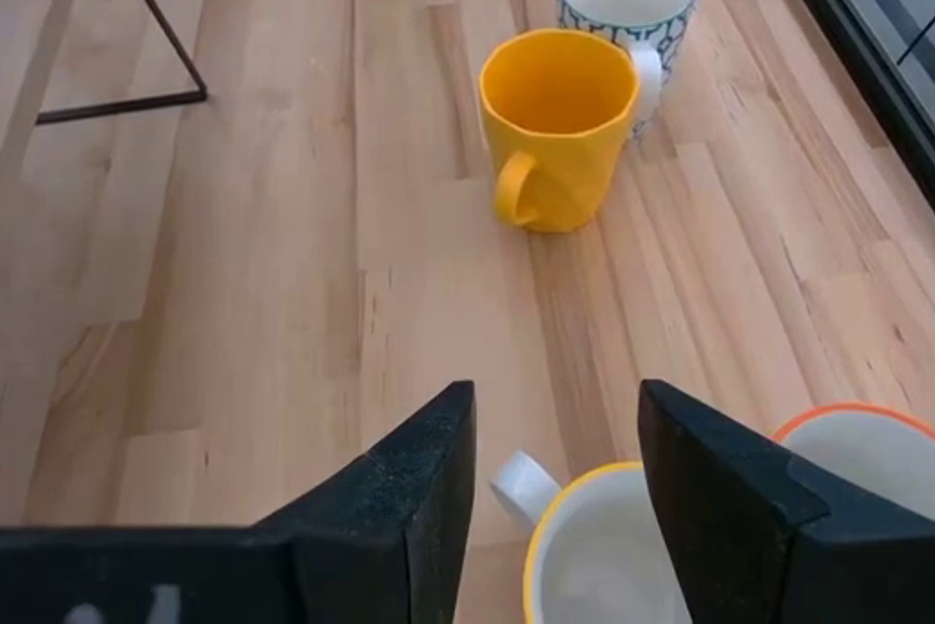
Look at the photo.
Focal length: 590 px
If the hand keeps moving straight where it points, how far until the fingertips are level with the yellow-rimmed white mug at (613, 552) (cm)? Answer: 9.5 cm.
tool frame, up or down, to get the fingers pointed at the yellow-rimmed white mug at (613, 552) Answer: Down.
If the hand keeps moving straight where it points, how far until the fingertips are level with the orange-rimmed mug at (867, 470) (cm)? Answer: 9.7 cm.
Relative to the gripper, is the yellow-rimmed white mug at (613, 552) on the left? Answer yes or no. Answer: No.
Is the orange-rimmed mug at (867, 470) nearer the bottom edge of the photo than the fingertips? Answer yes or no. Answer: Yes.
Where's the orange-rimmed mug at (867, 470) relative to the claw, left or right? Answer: Right.
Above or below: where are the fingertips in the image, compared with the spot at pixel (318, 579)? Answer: Above.
